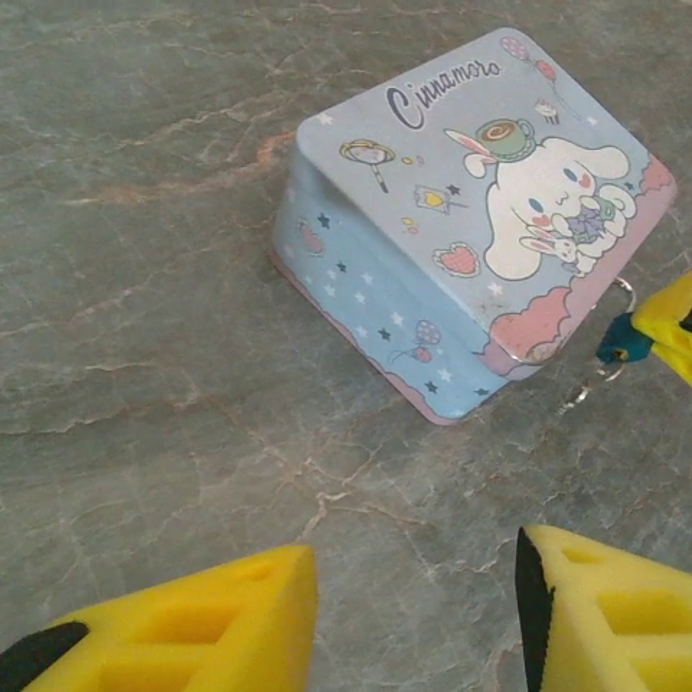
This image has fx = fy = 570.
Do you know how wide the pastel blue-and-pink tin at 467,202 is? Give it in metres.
Around 0.127 metres, I'd say.
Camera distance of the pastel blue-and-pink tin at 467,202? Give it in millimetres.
Approximately 227 millimetres.
